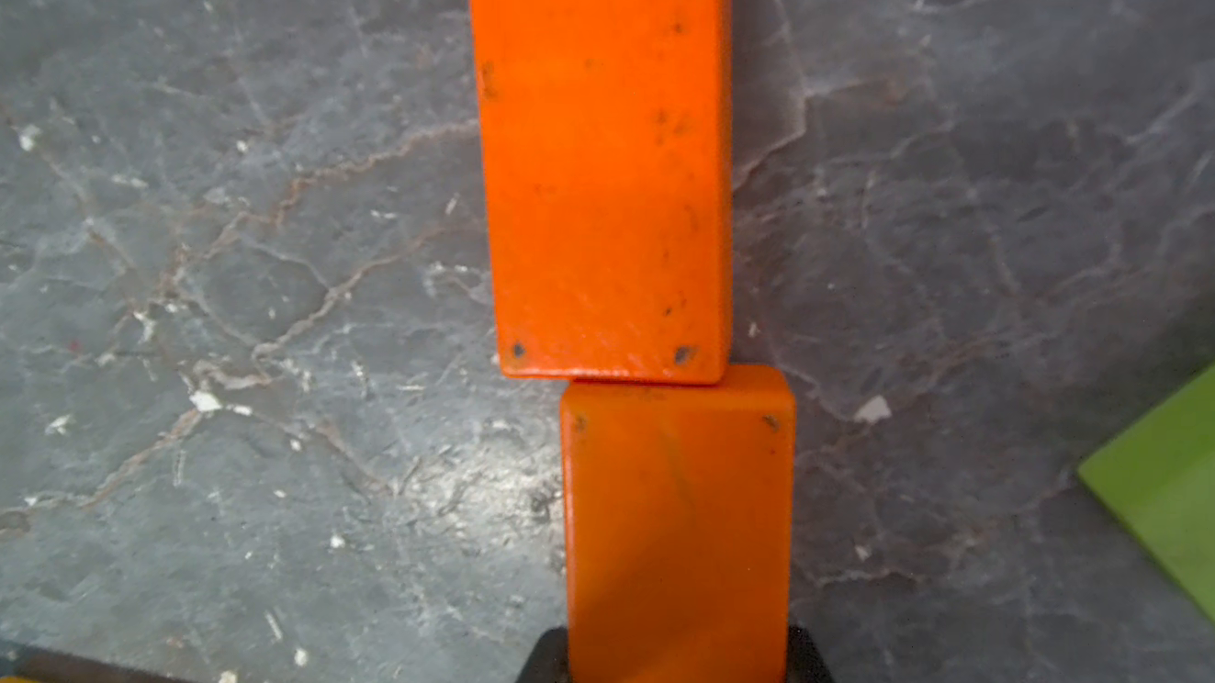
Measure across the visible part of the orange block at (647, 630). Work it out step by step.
True size ~ 2.8 cm
Edges: (568, 630), (785, 630)
Apparent size = 785 - 568 = 217 px
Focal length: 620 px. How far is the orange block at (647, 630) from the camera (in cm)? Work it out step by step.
Depth = focal length * true size / apparent size = 620 * 2.8 / 217 = 8.0 cm
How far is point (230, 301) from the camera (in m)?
0.10
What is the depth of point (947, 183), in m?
0.08
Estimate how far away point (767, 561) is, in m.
0.08
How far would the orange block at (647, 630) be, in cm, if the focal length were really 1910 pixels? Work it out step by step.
Depth = focal length * true size / apparent size = 1910 * 2.8 / 217 = 24.6 cm
